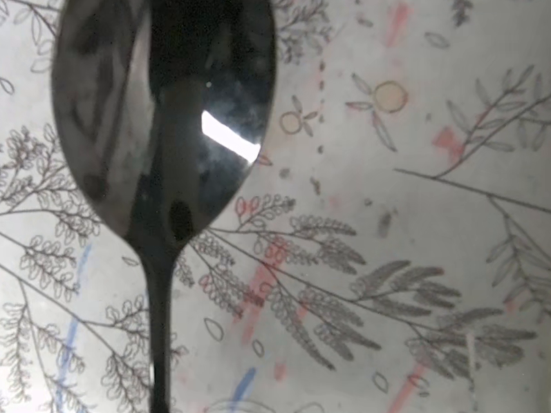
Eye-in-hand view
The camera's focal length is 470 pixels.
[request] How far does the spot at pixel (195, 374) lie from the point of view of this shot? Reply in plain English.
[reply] The spot at pixel (195, 374) sits about 13.1 cm away.
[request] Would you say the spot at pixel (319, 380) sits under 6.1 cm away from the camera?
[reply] no
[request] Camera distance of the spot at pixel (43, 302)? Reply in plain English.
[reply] Looks like 12.1 cm.
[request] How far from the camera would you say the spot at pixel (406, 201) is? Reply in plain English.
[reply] Approximately 14.0 cm.
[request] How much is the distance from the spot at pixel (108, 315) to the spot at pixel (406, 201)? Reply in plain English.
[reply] Straight line: 8.7 cm.
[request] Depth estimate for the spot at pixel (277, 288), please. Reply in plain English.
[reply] 13.4 cm or so.
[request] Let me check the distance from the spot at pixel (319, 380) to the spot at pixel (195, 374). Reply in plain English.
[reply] My estimate is 3.4 cm.
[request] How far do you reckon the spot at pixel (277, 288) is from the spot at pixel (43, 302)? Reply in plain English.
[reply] approx 6.6 cm
